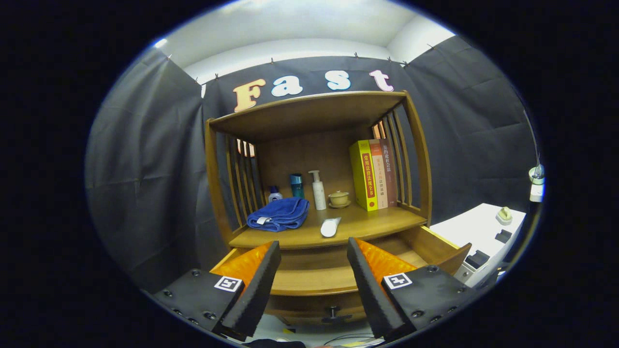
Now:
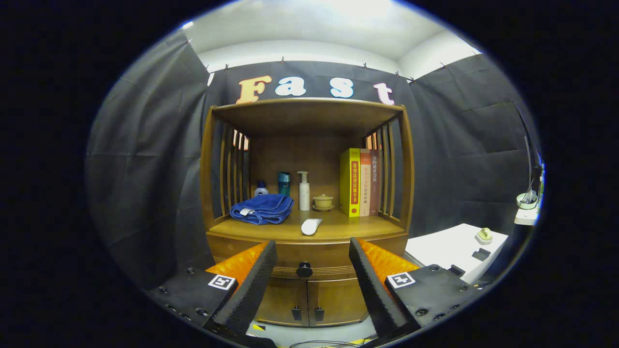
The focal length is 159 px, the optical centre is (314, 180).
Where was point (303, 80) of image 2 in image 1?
[297, 78]
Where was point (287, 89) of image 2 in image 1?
[283, 89]
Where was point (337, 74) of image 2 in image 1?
[330, 67]
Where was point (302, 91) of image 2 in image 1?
[299, 89]
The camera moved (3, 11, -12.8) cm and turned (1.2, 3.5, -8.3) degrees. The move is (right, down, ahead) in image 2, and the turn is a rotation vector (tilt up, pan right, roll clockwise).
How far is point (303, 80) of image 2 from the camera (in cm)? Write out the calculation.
Match in image 1: (297, 78)
Lens distortion: too large to triangulate
Depth by eye ≈ 98.9 cm
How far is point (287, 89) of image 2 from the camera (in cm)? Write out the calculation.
Match in image 1: (283, 89)
Lens distortion: too large to triangulate
Depth by eye ≈ 98.2 cm
